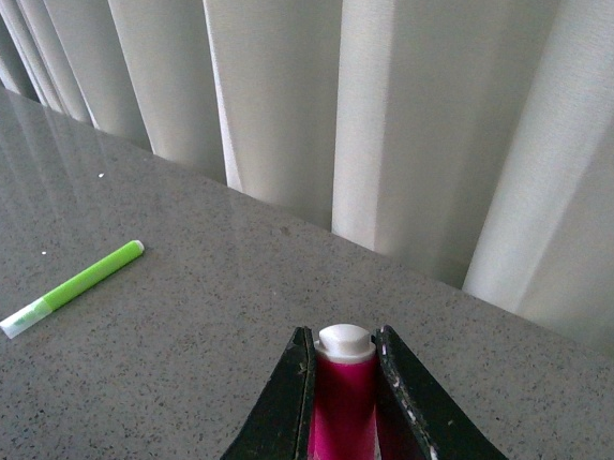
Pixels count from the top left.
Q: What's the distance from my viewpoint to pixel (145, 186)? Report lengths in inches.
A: 19.5 in
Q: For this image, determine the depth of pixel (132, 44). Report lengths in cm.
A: 45.6 cm
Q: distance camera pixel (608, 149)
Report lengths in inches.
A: 9.6 in
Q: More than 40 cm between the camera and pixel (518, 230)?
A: no
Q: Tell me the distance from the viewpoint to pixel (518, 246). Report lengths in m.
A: 0.318 m
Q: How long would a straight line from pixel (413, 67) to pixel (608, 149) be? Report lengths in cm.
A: 13.0 cm
